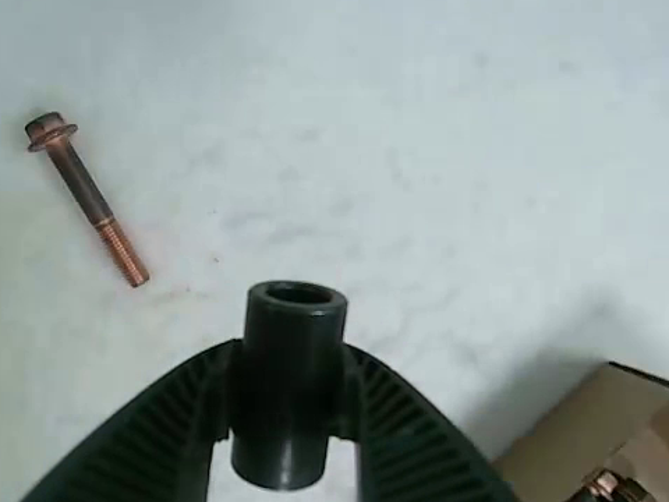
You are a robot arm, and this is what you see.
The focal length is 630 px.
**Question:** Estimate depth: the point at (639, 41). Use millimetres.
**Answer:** 275mm

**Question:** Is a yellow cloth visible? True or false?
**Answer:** False

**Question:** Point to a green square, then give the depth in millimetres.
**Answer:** I can't find the green square in this picture.

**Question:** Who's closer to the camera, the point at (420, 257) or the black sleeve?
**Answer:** The black sleeve

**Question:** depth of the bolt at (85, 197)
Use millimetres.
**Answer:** 230mm

